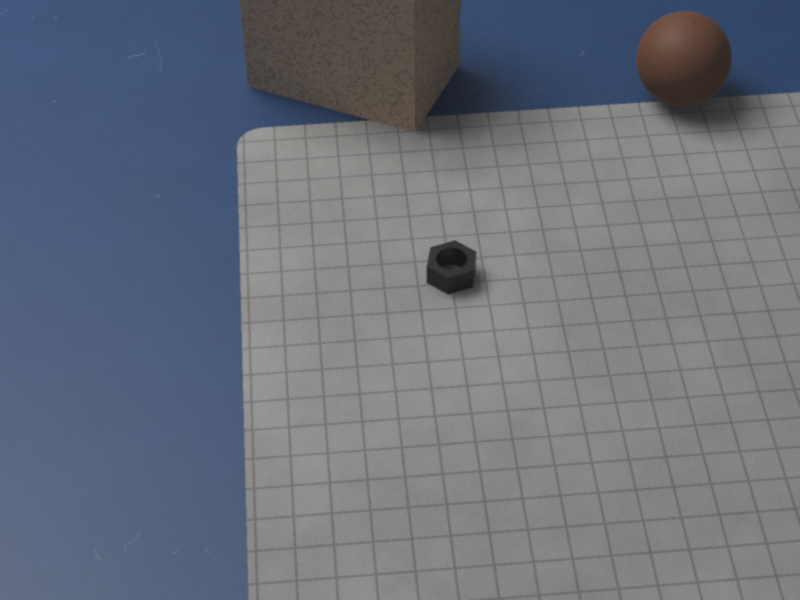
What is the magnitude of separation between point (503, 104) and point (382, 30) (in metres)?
0.078

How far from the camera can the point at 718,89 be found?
29.03 inches

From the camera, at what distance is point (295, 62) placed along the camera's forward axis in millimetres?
743

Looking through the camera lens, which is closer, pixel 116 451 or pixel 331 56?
pixel 116 451

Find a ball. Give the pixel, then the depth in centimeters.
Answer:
(684, 58), 72.2 centimeters

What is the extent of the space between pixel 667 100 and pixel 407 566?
0.887 ft

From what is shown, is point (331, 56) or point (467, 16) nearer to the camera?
point (331, 56)

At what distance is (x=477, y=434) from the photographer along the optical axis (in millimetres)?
621

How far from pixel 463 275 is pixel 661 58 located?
14.5cm

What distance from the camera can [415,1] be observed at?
692 mm

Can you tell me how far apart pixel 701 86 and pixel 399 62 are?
0.443 feet

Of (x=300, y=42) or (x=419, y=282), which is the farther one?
(x=300, y=42)

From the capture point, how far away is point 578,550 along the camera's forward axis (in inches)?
22.99

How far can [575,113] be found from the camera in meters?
0.751

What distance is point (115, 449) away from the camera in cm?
61.9

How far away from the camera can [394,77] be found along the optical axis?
724 mm

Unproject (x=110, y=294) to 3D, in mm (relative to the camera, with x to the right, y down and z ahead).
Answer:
(-119, -2, 675)

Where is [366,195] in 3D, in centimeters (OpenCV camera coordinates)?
(-1.5, -4.6, 71.4)
